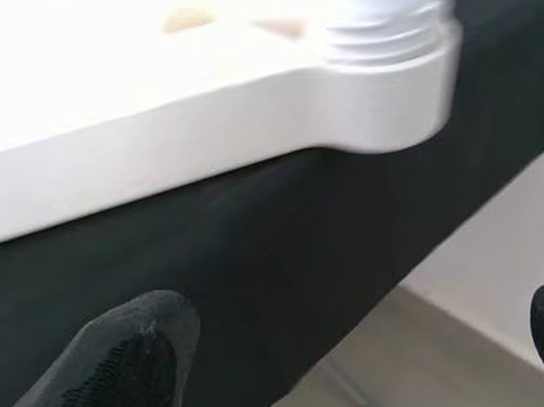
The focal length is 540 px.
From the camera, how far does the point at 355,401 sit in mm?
846

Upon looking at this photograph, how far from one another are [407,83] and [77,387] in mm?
187

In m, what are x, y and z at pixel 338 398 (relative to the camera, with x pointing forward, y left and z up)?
(0.855, -0.108, -0.317)

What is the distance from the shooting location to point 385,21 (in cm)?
21.1

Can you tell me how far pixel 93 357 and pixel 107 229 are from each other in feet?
0.516

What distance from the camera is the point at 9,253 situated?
224mm

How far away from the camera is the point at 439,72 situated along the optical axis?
225mm

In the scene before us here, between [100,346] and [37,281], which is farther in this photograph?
[37,281]

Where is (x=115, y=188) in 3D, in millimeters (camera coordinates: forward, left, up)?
(221, 61, 6)

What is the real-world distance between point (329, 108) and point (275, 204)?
0.154 feet

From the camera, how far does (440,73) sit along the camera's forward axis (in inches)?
8.91

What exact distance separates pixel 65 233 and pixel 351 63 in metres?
0.135

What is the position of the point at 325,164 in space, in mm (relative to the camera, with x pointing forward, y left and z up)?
(250, -25, 18)

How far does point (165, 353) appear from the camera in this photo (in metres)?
0.085

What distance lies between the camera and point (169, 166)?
22.4 cm

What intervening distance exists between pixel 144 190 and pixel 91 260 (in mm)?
34

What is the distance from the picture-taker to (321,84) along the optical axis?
224mm

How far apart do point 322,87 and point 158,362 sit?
6.42 inches

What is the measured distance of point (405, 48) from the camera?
21.7 cm
